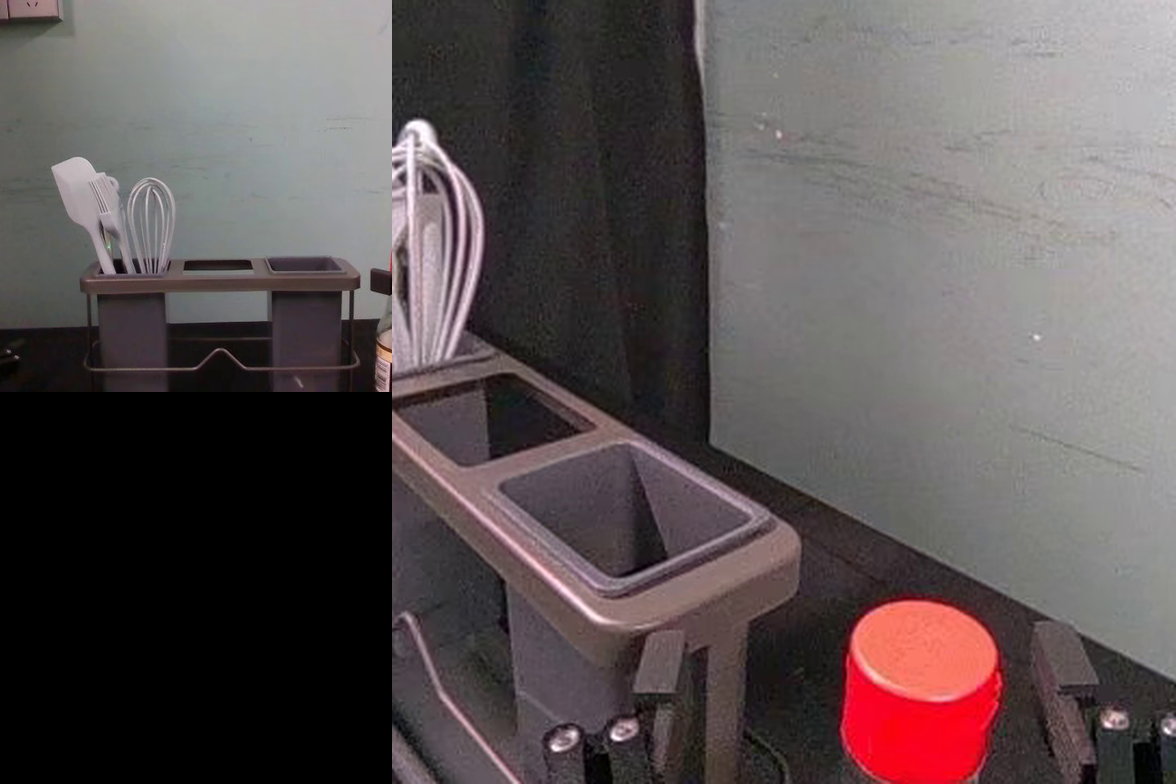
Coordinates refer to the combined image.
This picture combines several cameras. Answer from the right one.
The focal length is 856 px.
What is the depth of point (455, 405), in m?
0.298
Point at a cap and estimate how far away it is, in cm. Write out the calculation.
Location: (923, 696)
Endpoints: (844, 689), (999, 704)
Apparent size = √((999 - 844)² + (704 - 689)²) = 156 px
True size ≈ 3.0 cm
Distance = focal length · true size / apparent size = 856 · 3.0 / 156 = 16.5 cm
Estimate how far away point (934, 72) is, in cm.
75.4
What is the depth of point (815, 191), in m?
0.877
